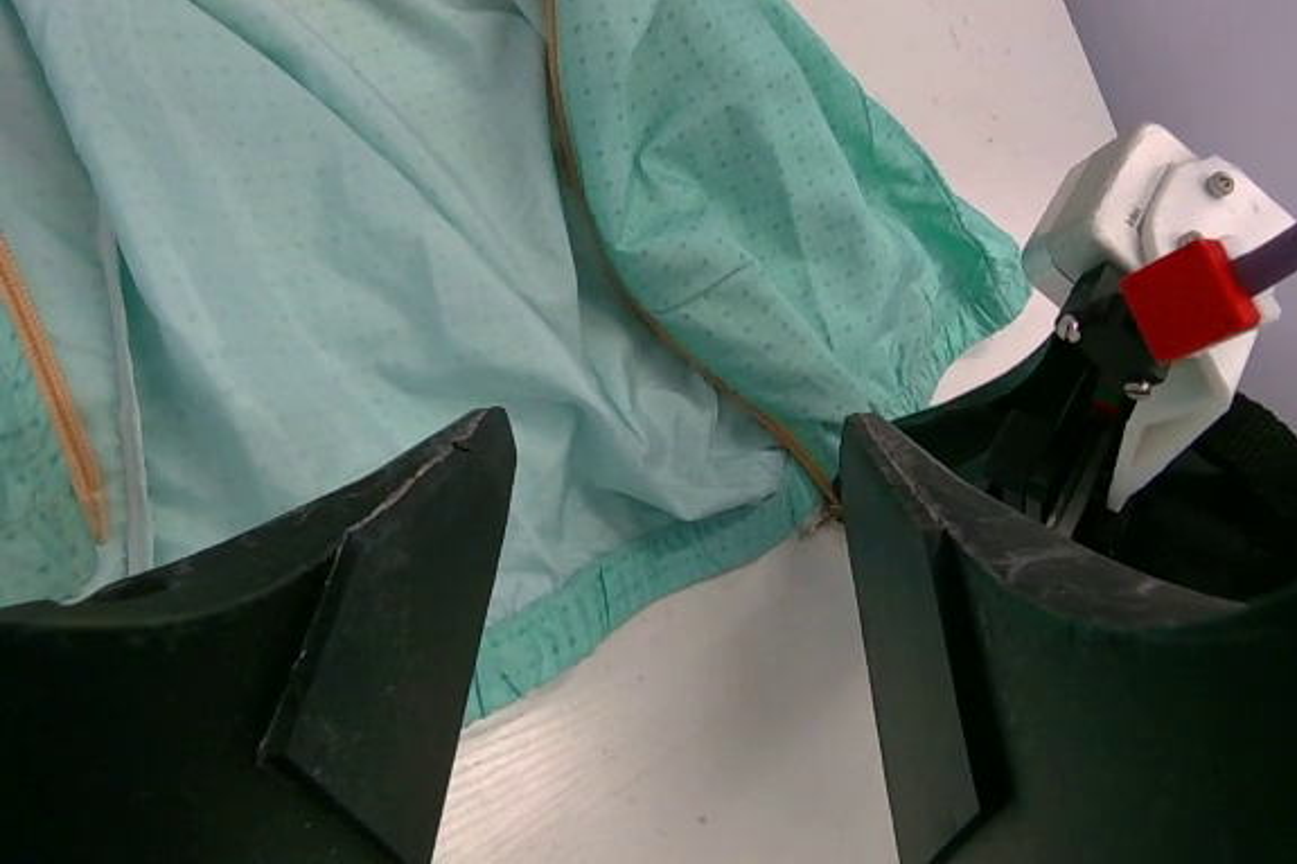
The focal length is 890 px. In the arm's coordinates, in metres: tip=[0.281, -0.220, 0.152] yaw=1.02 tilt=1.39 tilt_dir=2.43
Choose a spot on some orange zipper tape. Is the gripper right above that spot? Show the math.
Orange zipper tape: pixel (86, 481)
Spot straight below the gripper: (378, 551)
Offset right in the image ≈ -0.071 m
Offset up in the image ≈ 0.006 m
Image right, in the arm's axes = (cos(yaw), sin(yaw)) = (cos(1.02), sin(1.02)) = (0.523, 0.852)
Image up, in the arm's axes = (-sin(yaw), cos(yaw)) = (-0.852, 0.523)
Move = offset right × image right + offset up × image up = -0.071 × (0.523, 0.852) + 0.006 × (-0.852, 0.523) = (-0.042, -0.057) m
Target = tip + move = (0.281, -0.220) + (-0.042, -0.057) = (0.239, -0.277) m
Length of the move = √((-0.042)² + (-0.057)²) = 0.071 m
Lined up (within 0.02 m)? 0.071 ≥ 0.02, so no
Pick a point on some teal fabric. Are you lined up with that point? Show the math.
Teal fabric: pixel (278, 16)
Spot straight below the gripper: (378, 551)
Offset right in the image ≈ -0.061 m
Offset up in the image ≈ 0.138 m
Image right, in the arm's axes = (cos(yaw), sin(yaw)) = (cos(1.02), sin(1.02)) = (0.523, 0.852)
Image up, in the arm's axes = (-sin(yaw), cos(yaw)) = (-0.852, 0.523)
Move = offset right × image right + offset up × image up = -0.061 × (0.523, 0.852) + 0.138 × (-0.852, 0.523) = (-0.149, 0.020) m
Target = tip + move = (0.281, -0.220) + (-0.149, 0.020) = (0.132, -0.200) m
Length of the move = √((-0.149)² + 0.020²) = 0.150 m
Lined up (within 0.02 m)? 0.150 ≥ 0.02, so no
